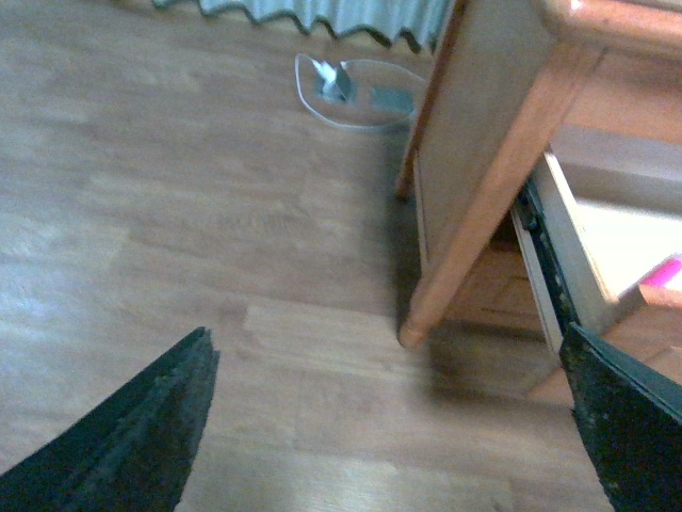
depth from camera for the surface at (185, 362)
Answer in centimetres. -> 8.4 cm
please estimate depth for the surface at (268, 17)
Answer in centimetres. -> 138.8 cm
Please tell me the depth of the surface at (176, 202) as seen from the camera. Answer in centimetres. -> 82.9 cm
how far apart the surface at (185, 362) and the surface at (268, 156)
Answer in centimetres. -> 92.2 cm
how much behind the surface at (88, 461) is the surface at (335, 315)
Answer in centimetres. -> 64.4 cm
